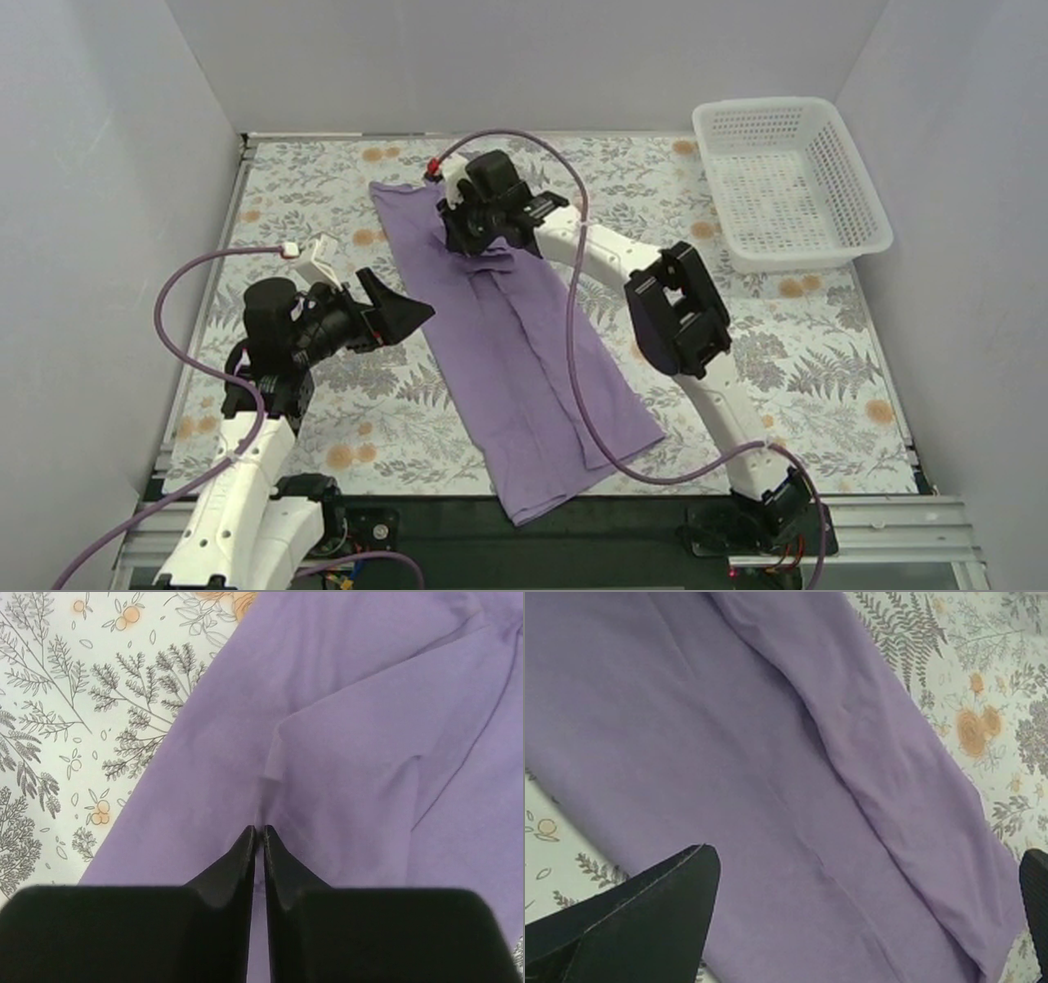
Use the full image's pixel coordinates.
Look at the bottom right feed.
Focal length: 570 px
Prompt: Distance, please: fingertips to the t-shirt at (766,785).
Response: 8.2 inches

